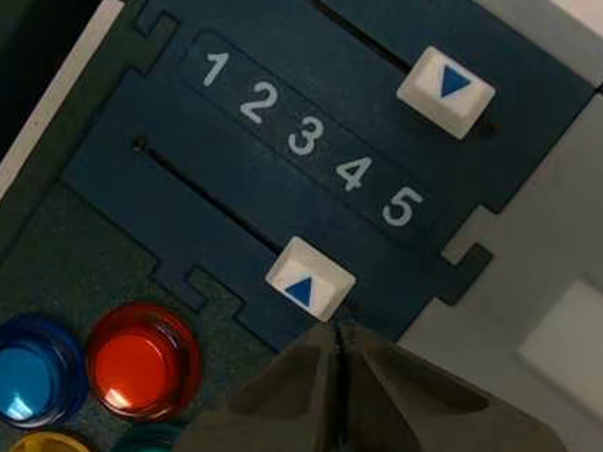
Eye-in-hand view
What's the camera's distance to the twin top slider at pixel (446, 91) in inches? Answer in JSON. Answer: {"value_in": 5.3}
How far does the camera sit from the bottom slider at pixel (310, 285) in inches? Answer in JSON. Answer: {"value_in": 5.6}
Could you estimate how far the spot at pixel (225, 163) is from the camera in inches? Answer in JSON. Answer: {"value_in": 6.2}
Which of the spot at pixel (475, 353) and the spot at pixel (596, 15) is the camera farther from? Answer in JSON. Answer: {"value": "spot at pixel (596, 15)"}
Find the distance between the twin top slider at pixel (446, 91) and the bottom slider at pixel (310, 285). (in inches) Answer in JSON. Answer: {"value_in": 2.1}
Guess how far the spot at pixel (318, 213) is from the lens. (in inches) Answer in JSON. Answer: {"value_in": 6.1}
